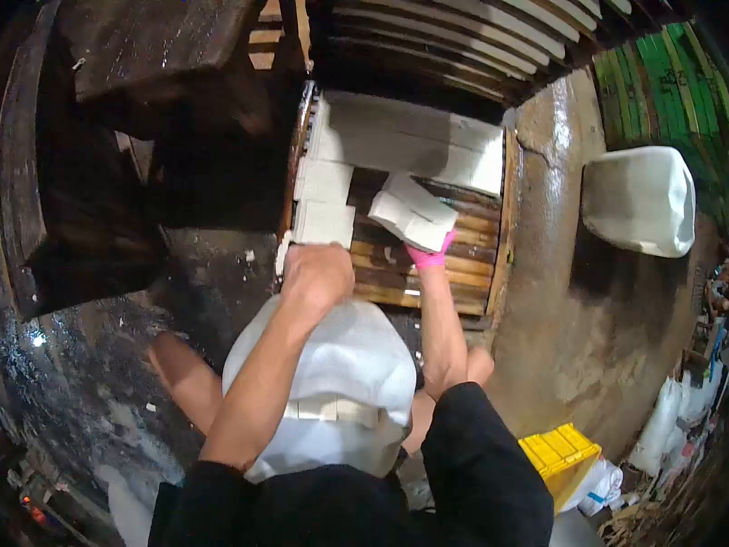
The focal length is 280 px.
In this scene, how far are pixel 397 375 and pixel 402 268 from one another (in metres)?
0.335

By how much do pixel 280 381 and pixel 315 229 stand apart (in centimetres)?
40.0

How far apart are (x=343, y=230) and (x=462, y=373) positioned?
0.384 m

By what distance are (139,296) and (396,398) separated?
760mm

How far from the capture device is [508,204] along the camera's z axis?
0.655m

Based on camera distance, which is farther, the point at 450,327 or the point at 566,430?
the point at 566,430

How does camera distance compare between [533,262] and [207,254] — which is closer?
[207,254]

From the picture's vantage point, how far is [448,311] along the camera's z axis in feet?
1.543

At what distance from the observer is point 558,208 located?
2.270 ft

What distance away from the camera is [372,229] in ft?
2.082

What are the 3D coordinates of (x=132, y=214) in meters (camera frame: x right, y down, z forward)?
(-0.668, -0.175, 0.590)

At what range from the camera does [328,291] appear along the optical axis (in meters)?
0.278

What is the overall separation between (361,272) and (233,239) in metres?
0.341

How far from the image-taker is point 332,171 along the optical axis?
59.0 cm

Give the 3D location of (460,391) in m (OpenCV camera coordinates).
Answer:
(0.126, 0.153, 0.327)

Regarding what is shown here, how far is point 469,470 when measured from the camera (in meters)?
0.240

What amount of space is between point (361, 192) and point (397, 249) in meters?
0.155

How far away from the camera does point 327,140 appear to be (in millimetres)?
576

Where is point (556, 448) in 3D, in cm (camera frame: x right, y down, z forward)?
(80.1, 71.4, 77.5)

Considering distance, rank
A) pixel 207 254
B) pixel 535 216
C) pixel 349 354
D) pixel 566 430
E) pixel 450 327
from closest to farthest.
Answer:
pixel 349 354
pixel 450 327
pixel 207 254
pixel 535 216
pixel 566 430

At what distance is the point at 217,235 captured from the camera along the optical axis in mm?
650

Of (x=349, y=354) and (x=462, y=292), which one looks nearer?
(x=349, y=354)

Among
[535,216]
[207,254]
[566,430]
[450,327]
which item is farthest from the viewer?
[566,430]
